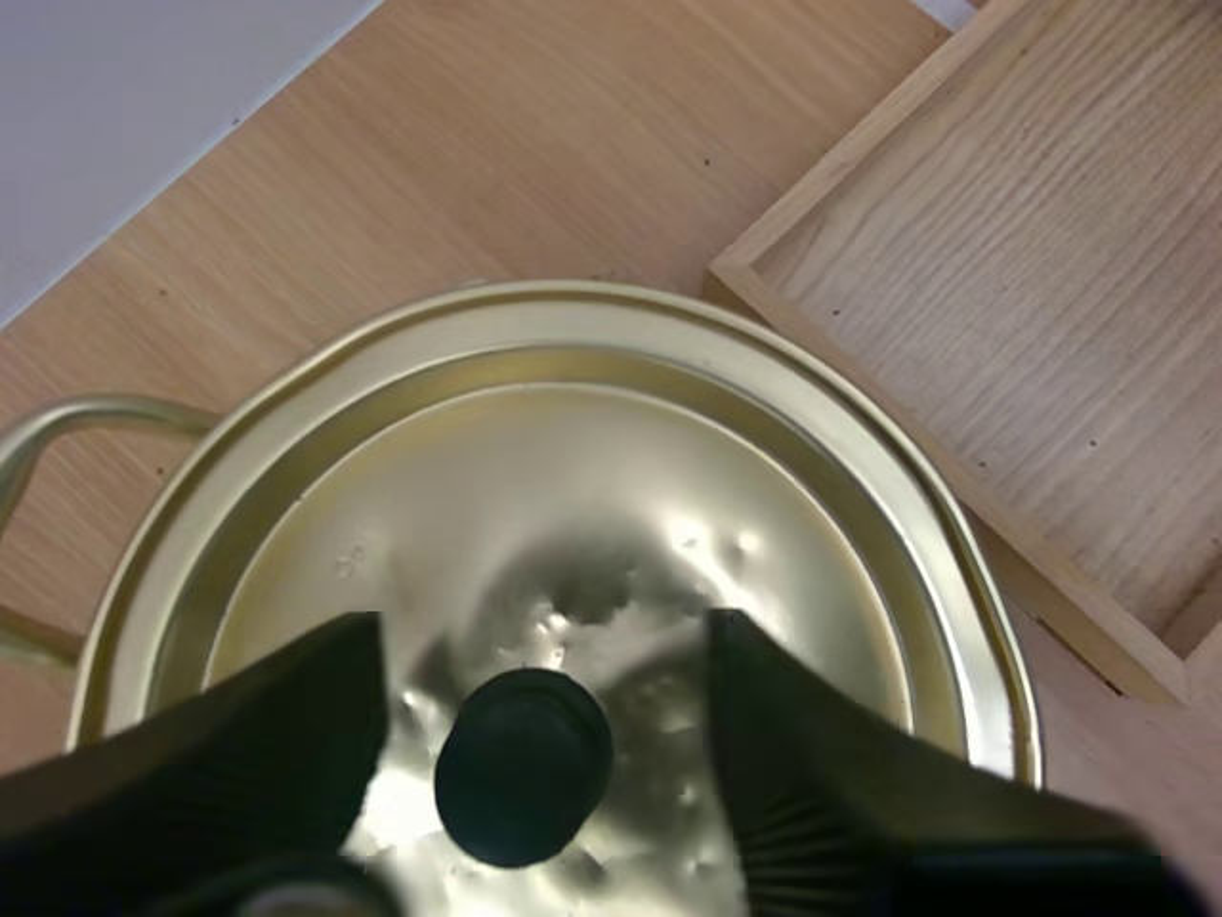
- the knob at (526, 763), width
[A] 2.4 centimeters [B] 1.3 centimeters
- [A]
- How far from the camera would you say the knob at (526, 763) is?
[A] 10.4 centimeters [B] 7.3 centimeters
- [A]
